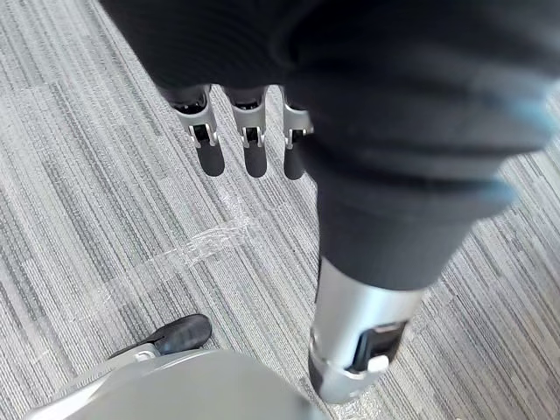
> Hey, which is nearer the camera, point (390, 377) or point (82, 211)? Return JSON.
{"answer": "point (82, 211)"}
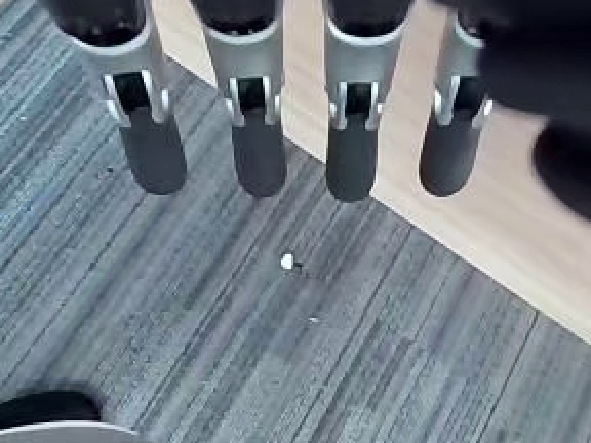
> Hey, which is nearer the camera, point (370, 70) or point (156, 382)? Return JSON.
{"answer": "point (370, 70)"}
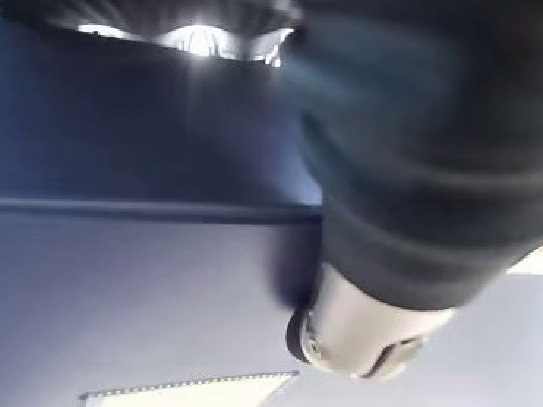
> Hey, which is nearer the camera, point (173, 344) or point (381, 164)? Return JSON.
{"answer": "point (381, 164)"}
